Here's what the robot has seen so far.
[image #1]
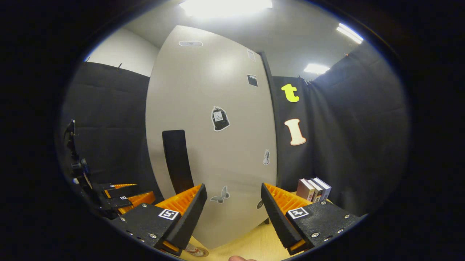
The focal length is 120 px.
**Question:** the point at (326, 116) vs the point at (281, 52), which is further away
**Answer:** point at (281, 52)

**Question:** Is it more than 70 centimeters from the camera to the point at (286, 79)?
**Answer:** Yep.

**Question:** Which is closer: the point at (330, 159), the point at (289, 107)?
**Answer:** point at (330, 159)

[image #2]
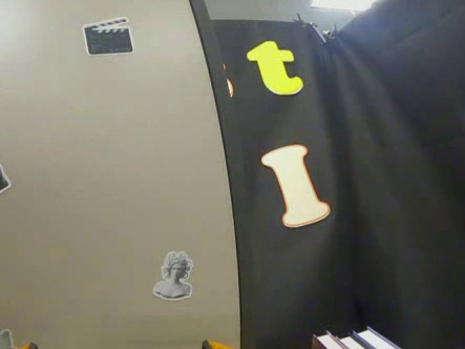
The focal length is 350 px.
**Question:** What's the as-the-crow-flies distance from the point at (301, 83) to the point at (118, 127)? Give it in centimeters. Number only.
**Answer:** 112.7

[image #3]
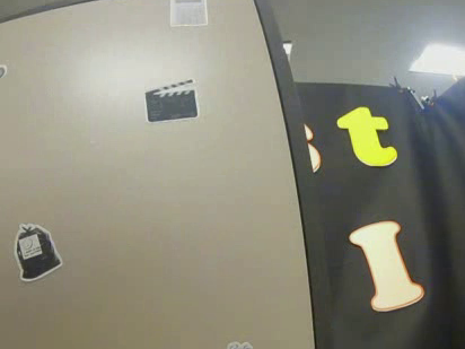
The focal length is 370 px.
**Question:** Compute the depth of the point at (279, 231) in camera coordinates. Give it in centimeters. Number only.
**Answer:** 29.7

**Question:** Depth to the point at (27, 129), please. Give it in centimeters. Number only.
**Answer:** 31.1

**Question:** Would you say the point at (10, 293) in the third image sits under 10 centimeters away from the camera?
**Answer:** Nope.

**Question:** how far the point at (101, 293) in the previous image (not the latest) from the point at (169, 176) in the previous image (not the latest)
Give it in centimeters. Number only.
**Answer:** 13.4

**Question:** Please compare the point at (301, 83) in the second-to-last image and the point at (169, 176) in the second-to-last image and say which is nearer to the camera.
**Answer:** point at (169, 176) in the second-to-last image

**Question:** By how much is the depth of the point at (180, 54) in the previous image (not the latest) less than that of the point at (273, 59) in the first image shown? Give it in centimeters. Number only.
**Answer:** 180.6

